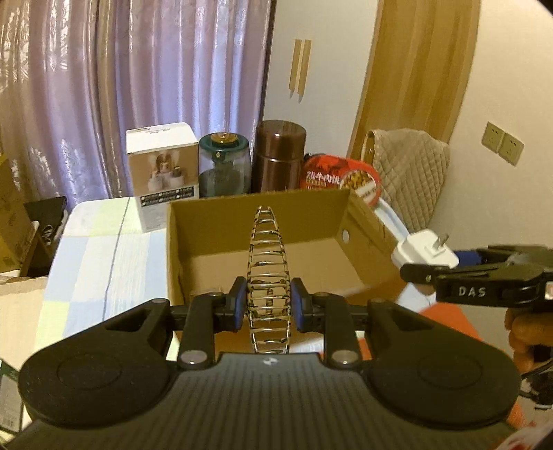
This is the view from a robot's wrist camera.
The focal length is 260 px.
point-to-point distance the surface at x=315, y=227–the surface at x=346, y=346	0.44 m
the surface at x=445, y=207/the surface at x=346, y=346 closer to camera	the surface at x=346, y=346
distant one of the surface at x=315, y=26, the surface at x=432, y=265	the surface at x=315, y=26
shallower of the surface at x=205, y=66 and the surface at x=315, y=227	the surface at x=315, y=227
